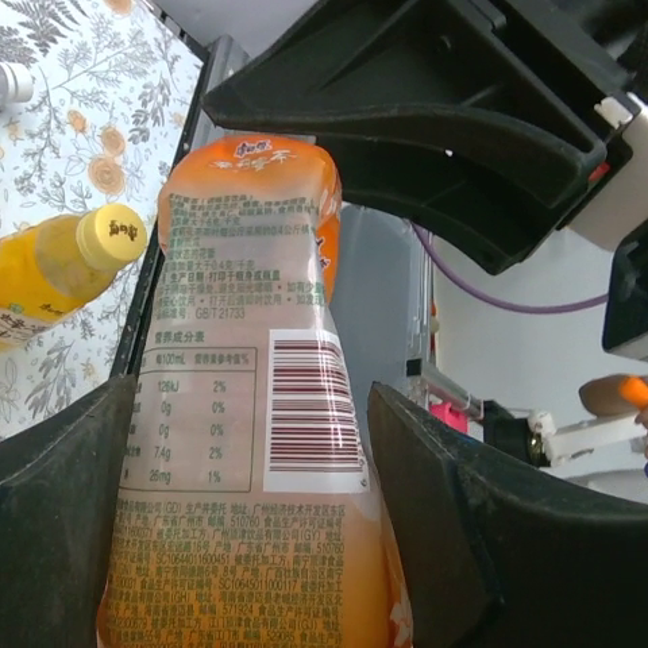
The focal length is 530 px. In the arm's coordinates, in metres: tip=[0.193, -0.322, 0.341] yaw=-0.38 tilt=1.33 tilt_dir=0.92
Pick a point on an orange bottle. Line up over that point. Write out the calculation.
Orange bottle: pixel (253, 533)
Spot straight below the gripper: (254, 392)
Gap right in the image: about -0.021 m
Gap up in the image: about -0.036 m
Image right, in the arm's axes = (cos(yaw), sin(yaw)) = (cos(-0.38), sin(-0.38)) = (0.929, -0.371)
Image up, in the arm's axes = (-sin(yaw), cos(yaw)) = (0.371, 0.929)
Move = gap right * image right + gap up * image up = -0.021 * (0.929, -0.371) + (-0.036) * (0.371, 0.929) = (-0.033, -0.026) m
Goal = tip + move = (0.193, -0.322) + (-0.033, -0.026) = (0.160, -0.348) m
Length of the move = sqrt((-0.033)^2 + (-0.026)^2) = 0.042 m
Lined up already (within 0.02 m)? 0.042 >= 0.02, so no
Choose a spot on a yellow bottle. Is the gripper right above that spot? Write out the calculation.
Yellow bottle: pixel (41, 273)
Spot straight below the gripper: (254, 392)
Gap right in the image: about -0.006 m
Gap up in the image: about 0.082 m
Image right, in the arm's axes = (cos(yaw), sin(yaw)) = (cos(-0.38), sin(-0.38)) = (0.929, -0.371)
Image up, in the arm's axes = (-sin(yaw), cos(yaw)) = (0.371, 0.929)
Move = gap right * image right + gap up * image up = -0.006 * (0.929, -0.371) + 0.082 * (0.371, 0.929) = (0.025, 0.078) m
Goal = tip + move = (0.193, -0.322) + (0.025, 0.078) = (0.218, -0.244) m
Length of the move = sqrt(0.025^2 + 0.078^2) = 0.082 m
Lined up (within 0.02 m)? 0.082 >= 0.02, so no
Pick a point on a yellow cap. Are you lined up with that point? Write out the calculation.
Yellow cap: pixel (112, 232)
Spot straight below the gripper: (254, 392)
Gap right in the image: about 0.006 m, after correcting for the viewing angle (in raw pixels, the point is left of the landing spot)
Gap up in the image: about 0.092 m
Image right, in the arm's axes = (cos(yaw), sin(yaw)) = (cos(-0.38), sin(-0.38)) = (0.929, -0.371)
Image up, in the arm's axes = (-sin(yaw), cos(yaw)) = (0.371, 0.929)
Move = gap right * image right + gap up * image up = 0.006 * (0.929, -0.371) + 0.092 * (0.371, 0.929) = (0.040, 0.083) m
Goal = tip + move = (0.193, -0.322) + (0.040, 0.083) = (0.233, -0.239) m
Length of the move = sqrt(0.040^2 + 0.083^2) = 0.092 m
Lined up (within 0.02 m)? 0.092 >= 0.02, so no
